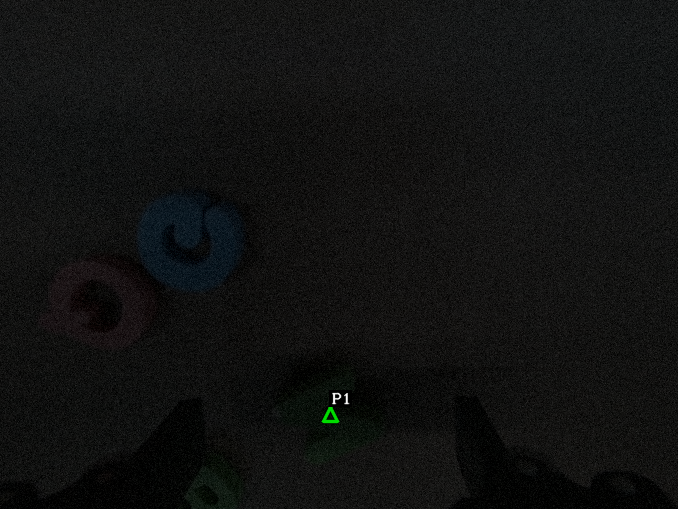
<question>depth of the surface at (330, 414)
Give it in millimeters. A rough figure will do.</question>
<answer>152</answer>
